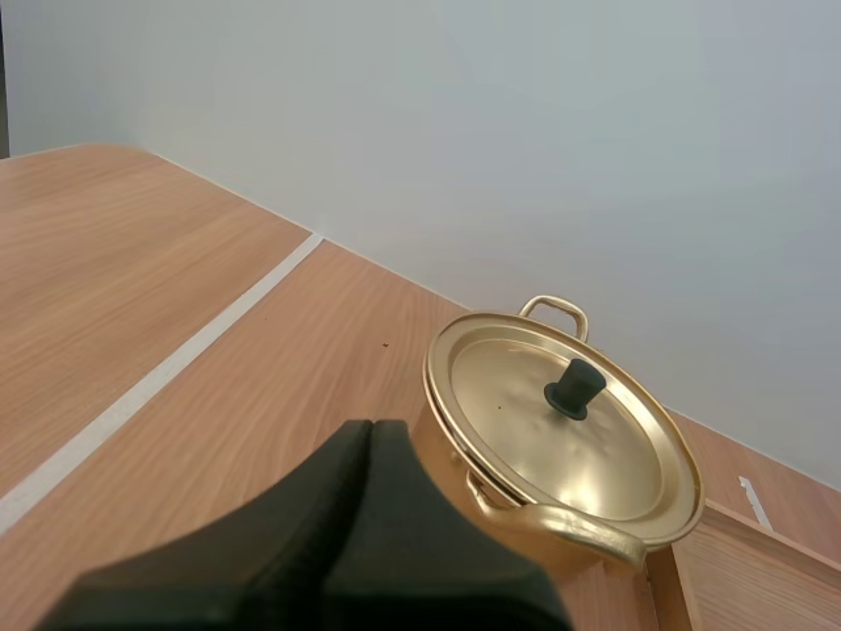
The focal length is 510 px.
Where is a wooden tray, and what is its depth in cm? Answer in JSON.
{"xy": [733, 575], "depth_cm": 33.3}
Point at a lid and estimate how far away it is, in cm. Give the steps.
Pixel: (542, 413)
Edge pixels: (466, 315), (656, 545)
Size in pixels = √((656 − 466)² + (545 − 315)²) = 298 px
Real size ≈ 16.1 cm
Distance from the camera = focal length × real size / size in pixels = 510 × 16.1 / 298 = 27.6 cm
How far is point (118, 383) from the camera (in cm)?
26.7
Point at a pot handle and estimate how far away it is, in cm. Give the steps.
Pixel: (565, 522)
Edge pixels: (469, 493), (644, 555)
Size in pixels = √((644 − 469)² + (555 − 493)²) = 186 px
Real size ≈ 7.6 cm
Distance from the camera = focal length × real size / size in pixels = 510 × 7.6 / 186 = 20.8 cm
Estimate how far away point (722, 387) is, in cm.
48.6
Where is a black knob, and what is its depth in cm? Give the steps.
Pixel: (582, 381)
Edge pixels: (559, 410), (590, 364)
Size in pixels = √((590 − 559)² + (410 − 364)²) = 55 px
Real size ≈ 3.0 cm
Distance from the camera = focal length × real size / size in pixels = 510 × 3.0 / 55 = 27.8 cm
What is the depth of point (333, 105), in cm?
43.2
